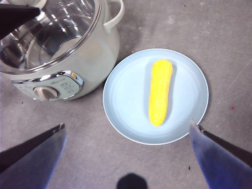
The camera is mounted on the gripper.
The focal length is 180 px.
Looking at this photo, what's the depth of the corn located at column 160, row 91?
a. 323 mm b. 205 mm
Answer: a
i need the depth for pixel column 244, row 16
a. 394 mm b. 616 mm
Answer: a
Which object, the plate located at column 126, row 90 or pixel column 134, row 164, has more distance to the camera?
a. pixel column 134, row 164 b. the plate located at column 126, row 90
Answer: b
